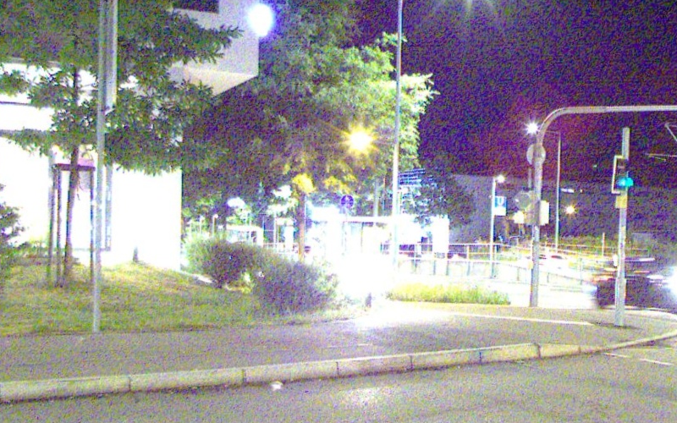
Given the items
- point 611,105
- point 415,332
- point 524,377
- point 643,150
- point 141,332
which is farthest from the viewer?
point 643,150

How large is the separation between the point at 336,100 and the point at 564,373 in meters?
21.3

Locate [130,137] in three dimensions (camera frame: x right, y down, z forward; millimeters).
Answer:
(-3514, -1202, 14223)

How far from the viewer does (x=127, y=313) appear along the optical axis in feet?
34.6

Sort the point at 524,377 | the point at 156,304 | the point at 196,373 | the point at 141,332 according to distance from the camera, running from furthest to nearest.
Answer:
the point at 156,304 → the point at 141,332 → the point at 524,377 → the point at 196,373

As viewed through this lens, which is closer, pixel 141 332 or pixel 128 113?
pixel 141 332

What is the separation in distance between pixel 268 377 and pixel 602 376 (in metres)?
3.50

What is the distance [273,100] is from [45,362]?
84.4 feet

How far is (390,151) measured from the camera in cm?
2850

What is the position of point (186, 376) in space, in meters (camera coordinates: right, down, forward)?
(-1.40, 1.46, 7.68)

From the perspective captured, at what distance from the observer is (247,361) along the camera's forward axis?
8076 millimetres

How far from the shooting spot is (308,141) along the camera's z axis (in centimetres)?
3091

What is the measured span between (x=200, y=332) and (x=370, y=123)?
75.4 feet

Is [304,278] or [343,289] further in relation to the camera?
[343,289]

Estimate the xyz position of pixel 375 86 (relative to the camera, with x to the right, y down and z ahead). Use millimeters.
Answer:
(1469, -4720, 32996)

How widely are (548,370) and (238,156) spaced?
29.4 metres

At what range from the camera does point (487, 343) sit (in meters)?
10.1

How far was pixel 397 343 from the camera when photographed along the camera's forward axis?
9672mm

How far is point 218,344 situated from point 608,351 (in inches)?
201

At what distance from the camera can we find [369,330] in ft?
33.9

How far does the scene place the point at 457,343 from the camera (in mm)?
9837

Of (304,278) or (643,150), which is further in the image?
(643,150)

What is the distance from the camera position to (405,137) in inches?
1302
